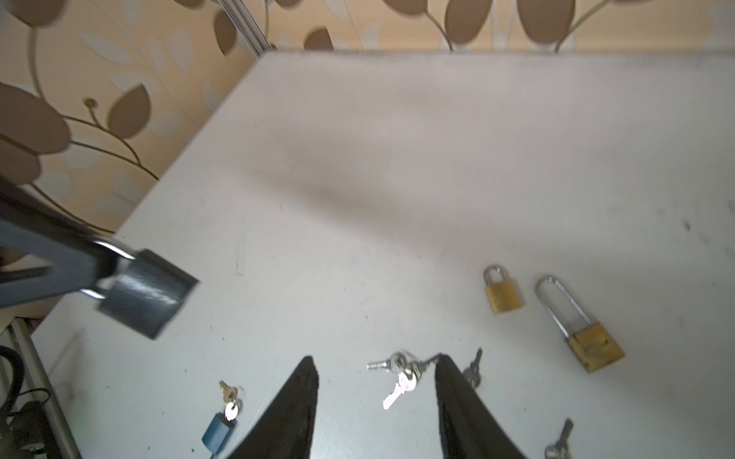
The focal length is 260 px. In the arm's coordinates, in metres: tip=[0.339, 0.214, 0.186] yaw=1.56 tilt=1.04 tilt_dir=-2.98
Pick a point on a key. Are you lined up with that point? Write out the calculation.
Key: pixel (407, 380)
Where the gripper would land, going straight down: (427, 382)
Gap right in the picture ≈ -0.019 m
Gap up in the picture ≈ 0.003 m
Picture right, in the arm's axes = (cos(yaw), sin(yaw)) = (cos(1.56), sin(1.56)) = (0.011, 1.000)
Picture up, in the arm's axes = (-sin(yaw), cos(yaw)) = (-1.000, 0.011)
Move = gap right × picture right + gap up × picture up = -0.019 × (0.011, 1.000) + 0.003 × (-1.000, 0.011) = (-0.003, -0.019) m
New position = tip + move = (0.339, 0.214) + (-0.003, -0.019) = (0.336, 0.195) m
Distance to move = √((-0.003)² + (-0.019)²) = 0.019 m
Lined up (within 0.02 m)? 0.019 < 0.02, so yes
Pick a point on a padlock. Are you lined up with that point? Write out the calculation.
Padlock: pixel (595, 348)
Where the gripper would land, going straight down: (427, 382)
Gap right in the picture ≈ 0.135 m
Gap up in the picture ≈ 0.019 m
Picture right, in the arm's axes = (cos(yaw), sin(yaw)) = (cos(1.56), sin(1.56)) = (0.011, 1.000)
Picture up, in the arm's axes = (-sin(yaw), cos(yaw)) = (-1.000, 0.011)
Move = gap right × picture right + gap up × picture up = 0.135 × (0.011, 1.000) + 0.019 × (-1.000, 0.011) = (-0.018, 0.135) m
New position = tip + move = (0.339, 0.214) + (-0.018, 0.135) = (0.321, 0.349) m
Distance to move = √((-0.018)² + 0.135²) = 0.136 m
Lined up (within 0.02 m)? 0.136 ≥ 0.02, so no
